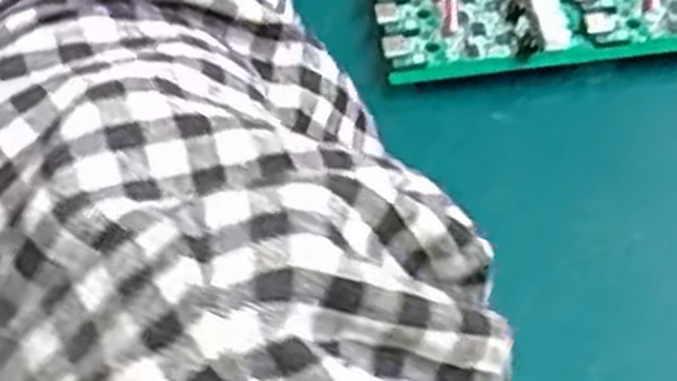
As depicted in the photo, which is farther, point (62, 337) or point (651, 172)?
point (651, 172)

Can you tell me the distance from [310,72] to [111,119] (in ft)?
0.236

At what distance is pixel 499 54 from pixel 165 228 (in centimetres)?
18.6

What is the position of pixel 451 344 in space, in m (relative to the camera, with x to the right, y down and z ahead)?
(0.018, 0.025, 0.176)

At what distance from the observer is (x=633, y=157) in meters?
0.307

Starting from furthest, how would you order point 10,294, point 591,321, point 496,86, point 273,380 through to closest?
point 496,86, point 591,321, point 10,294, point 273,380

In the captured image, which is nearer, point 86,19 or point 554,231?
point 86,19

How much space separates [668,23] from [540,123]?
2.12 inches

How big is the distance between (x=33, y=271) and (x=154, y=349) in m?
0.043

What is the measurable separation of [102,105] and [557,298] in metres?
0.136

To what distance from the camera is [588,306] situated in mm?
278

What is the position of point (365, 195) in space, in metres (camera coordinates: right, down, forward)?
(0.004, 0.001, 0.181)

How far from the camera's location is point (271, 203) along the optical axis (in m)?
0.170

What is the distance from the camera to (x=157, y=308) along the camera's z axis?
0.532 ft

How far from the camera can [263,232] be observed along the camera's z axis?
166 millimetres

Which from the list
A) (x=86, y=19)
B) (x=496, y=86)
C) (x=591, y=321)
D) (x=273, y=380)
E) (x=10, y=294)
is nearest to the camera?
(x=273, y=380)

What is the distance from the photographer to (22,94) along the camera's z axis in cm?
21.0

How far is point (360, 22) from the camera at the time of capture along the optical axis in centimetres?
35.0

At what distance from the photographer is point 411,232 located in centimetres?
18.9

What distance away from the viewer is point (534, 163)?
311 millimetres

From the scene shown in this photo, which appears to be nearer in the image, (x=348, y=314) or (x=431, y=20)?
(x=348, y=314)

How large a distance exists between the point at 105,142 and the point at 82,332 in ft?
0.135

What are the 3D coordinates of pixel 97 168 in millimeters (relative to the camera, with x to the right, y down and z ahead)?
(-43, -4, 195)
